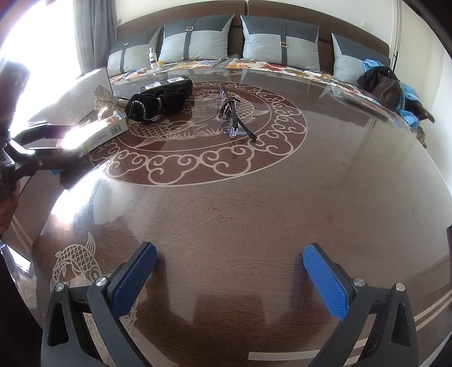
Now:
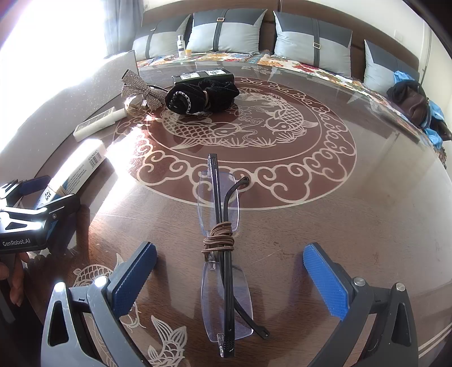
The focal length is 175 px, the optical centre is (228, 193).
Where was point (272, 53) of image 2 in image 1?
[240, 56]
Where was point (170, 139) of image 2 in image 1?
[134, 140]
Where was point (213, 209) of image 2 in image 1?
[163, 188]
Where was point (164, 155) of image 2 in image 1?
[128, 153]
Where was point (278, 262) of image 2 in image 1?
[217, 225]
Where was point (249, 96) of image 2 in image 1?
[206, 96]
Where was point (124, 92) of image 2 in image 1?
[96, 105]
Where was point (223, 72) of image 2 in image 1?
[182, 79]
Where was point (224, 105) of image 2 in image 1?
[177, 107]
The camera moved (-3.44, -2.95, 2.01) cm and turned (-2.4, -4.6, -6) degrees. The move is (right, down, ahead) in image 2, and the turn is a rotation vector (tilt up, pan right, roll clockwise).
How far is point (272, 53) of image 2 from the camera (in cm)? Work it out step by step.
In image 1: (240, 56)
Lens distortion: too large to triangulate
Depth ≈ 90.1 cm
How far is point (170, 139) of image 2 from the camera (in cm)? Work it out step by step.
In image 1: (134, 140)
Lens distortion: too large to triangulate
Depth ≈ 18.7 cm
